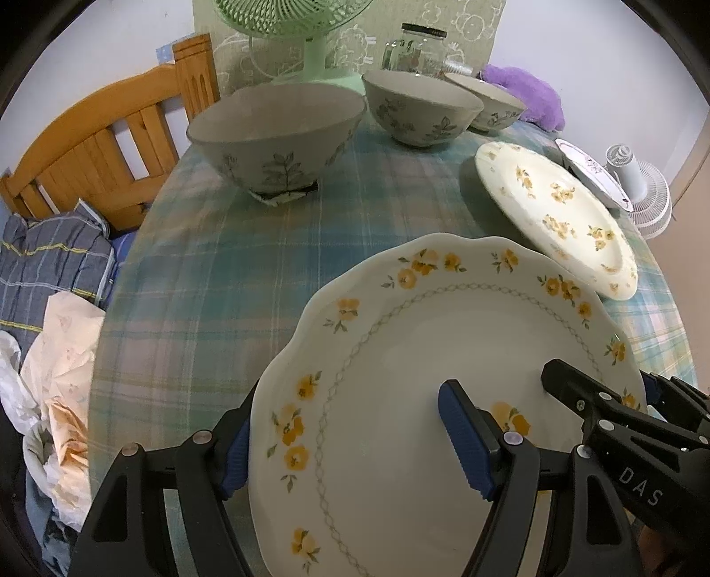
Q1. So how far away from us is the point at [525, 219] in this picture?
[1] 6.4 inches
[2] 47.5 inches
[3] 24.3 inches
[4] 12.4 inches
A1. 1

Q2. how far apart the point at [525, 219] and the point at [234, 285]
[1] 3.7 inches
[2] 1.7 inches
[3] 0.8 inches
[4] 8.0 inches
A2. 4

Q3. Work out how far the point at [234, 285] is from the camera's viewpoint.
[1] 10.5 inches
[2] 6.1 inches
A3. 2

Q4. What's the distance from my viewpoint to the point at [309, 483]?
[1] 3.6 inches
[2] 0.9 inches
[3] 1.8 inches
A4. 1

